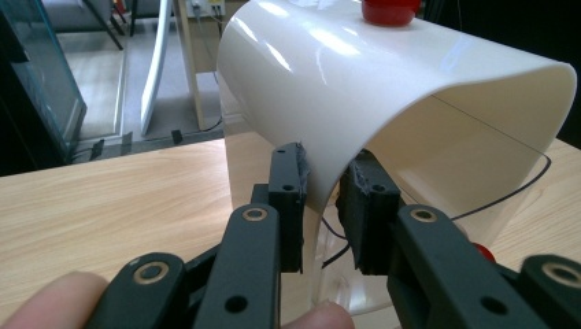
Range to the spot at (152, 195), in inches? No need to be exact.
It's roughly 14in from the lens.
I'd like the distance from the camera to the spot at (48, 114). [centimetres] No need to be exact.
The camera is 117cm from the spot at (48, 114).
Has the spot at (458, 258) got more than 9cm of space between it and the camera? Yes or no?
No.
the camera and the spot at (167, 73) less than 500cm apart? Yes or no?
Yes.
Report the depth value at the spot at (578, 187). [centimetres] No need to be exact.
The spot at (578, 187) sits about 39cm away.
